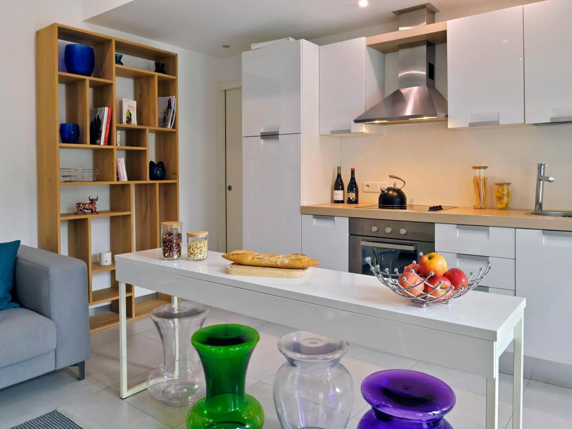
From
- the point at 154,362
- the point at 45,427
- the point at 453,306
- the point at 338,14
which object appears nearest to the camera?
the point at 453,306

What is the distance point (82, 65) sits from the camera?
137 inches

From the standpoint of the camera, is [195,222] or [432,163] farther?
[195,222]

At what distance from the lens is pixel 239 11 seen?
3519mm

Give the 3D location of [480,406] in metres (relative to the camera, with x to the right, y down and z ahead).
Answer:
(1.00, 0.99, 2.45)

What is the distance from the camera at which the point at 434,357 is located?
1.37m

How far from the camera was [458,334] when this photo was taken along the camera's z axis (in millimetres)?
1318

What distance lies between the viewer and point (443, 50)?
3.50m

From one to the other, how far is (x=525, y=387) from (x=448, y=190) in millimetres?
1450

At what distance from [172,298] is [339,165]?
182cm

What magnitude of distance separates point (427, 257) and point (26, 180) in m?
3.12

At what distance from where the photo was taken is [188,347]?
99.0 inches

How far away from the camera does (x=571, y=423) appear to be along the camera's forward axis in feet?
7.45

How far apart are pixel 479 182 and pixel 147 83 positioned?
2.80 metres

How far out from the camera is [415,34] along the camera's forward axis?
10.9 ft

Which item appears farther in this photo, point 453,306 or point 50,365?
point 50,365

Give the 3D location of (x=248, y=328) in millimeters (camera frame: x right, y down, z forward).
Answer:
(-173, 527, 2179)

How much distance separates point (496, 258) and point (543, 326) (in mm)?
444

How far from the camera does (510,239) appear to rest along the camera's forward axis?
273 cm

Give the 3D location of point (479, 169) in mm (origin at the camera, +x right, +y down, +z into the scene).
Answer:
(1354, -314, 3336)

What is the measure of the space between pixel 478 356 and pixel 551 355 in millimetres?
1731

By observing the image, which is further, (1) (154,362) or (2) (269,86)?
(2) (269,86)

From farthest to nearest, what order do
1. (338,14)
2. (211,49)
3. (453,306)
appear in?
(211,49) > (338,14) > (453,306)
